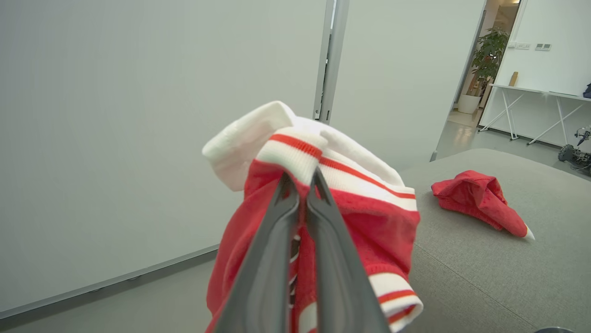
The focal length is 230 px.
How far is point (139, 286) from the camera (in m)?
0.630
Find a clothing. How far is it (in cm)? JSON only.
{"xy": [468, 194], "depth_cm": 46.8}
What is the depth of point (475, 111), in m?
4.227
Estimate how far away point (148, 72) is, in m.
0.455
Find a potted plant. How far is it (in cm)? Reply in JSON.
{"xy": [487, 57], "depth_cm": 381.0}
